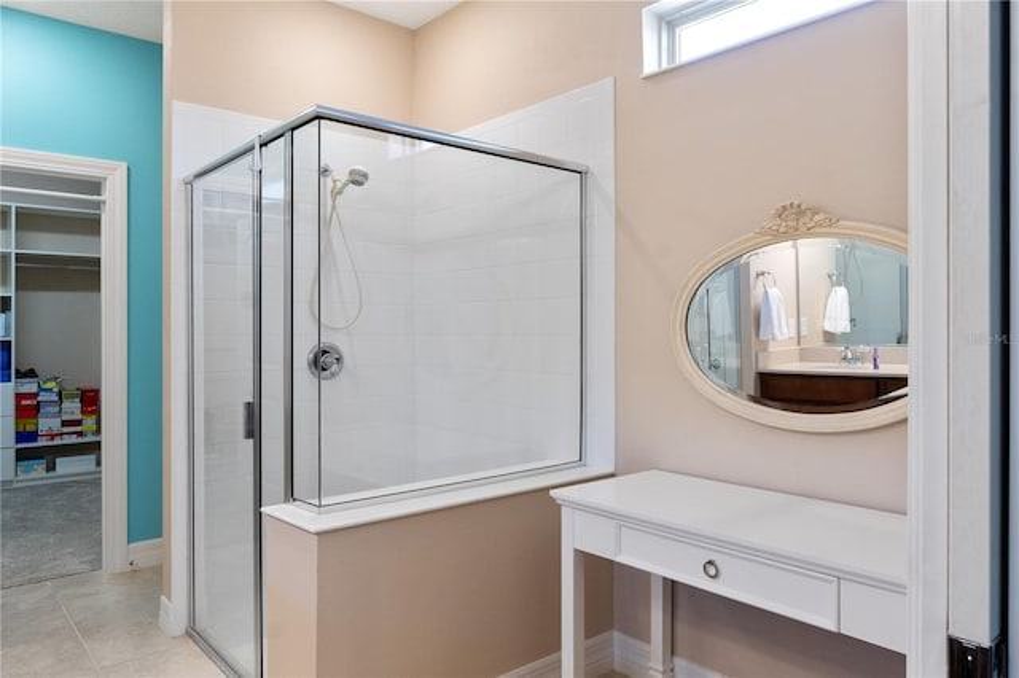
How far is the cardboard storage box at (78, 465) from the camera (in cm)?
577.0
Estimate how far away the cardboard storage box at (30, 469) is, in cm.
555.1
